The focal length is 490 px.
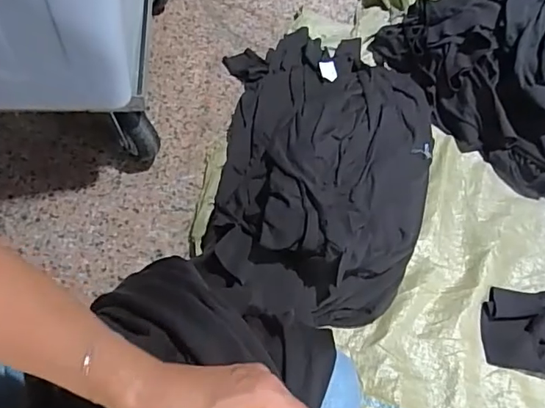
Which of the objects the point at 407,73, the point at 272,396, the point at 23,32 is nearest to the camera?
the point at 272,396

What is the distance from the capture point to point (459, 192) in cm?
106.2

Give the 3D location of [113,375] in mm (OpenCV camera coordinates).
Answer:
(-97, 105, 300)

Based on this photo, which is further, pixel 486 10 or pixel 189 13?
pixel 189 13

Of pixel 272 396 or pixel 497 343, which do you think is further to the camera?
pixel 497 343

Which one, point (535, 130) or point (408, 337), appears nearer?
point (408, 337)

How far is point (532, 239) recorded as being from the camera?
0.999 meters

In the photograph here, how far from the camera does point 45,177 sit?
1033mm

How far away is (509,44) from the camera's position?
1094 mm

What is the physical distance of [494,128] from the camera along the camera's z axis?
109.4cm

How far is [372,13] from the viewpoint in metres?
1.340

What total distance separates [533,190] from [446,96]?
28.3 centimetres

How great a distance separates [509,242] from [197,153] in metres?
0.678

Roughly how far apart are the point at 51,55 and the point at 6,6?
0.298 ft

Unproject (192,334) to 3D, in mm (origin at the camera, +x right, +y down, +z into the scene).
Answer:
(-67, 109, 411)

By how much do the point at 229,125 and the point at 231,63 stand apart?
0.202m

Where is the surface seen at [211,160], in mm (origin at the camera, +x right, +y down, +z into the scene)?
(-132, -95, 1064)

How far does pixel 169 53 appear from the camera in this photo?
1250 millimetres

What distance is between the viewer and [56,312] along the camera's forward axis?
0.331 m

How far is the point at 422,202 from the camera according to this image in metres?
1.017

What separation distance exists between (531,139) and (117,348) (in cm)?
102.0

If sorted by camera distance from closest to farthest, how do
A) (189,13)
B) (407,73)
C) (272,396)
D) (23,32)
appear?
(272,396), (23,32), (407,73), (189,13)

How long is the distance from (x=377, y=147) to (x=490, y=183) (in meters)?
0.283
